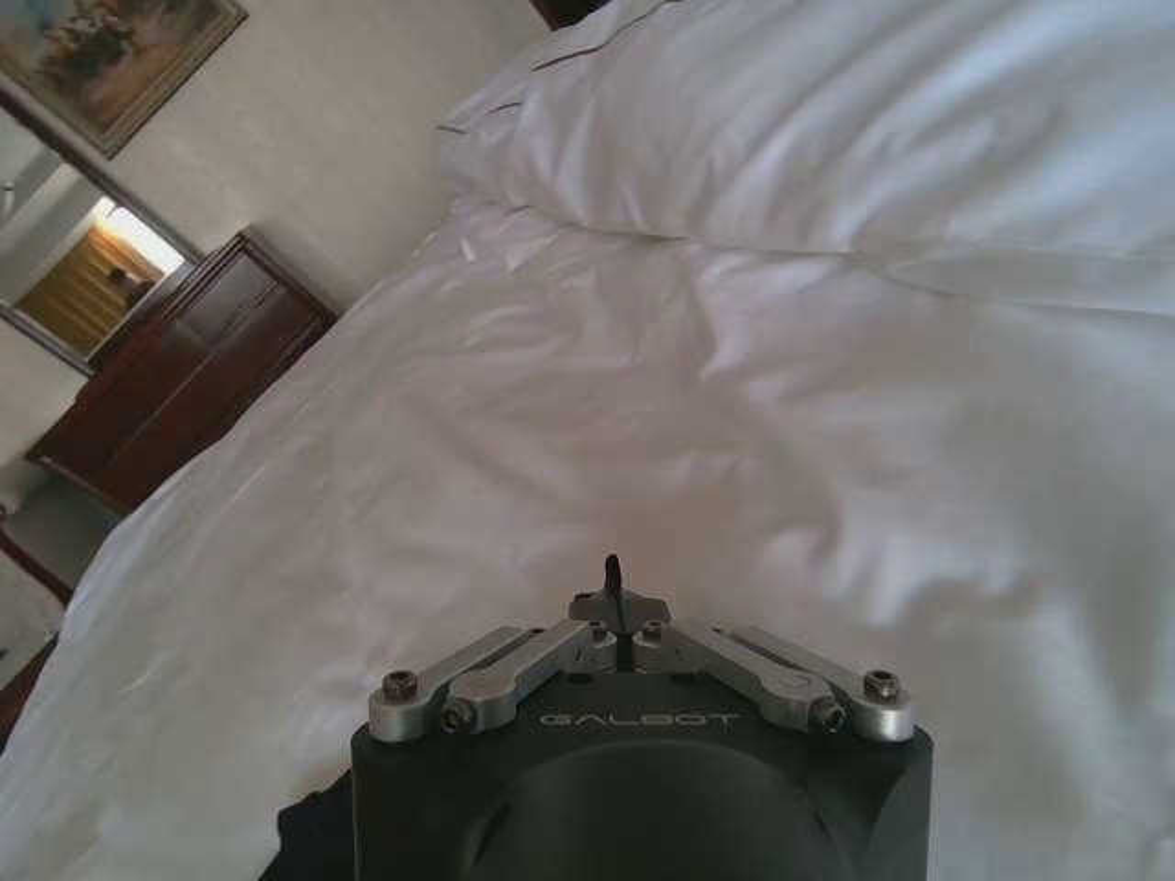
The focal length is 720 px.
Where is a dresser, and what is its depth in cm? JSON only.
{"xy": [210, 344], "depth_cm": 274.1}
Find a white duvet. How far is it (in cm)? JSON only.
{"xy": [858, 426], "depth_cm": 29.7}
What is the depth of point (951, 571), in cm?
22.9
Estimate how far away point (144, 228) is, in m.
2.896
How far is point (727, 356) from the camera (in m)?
0.399
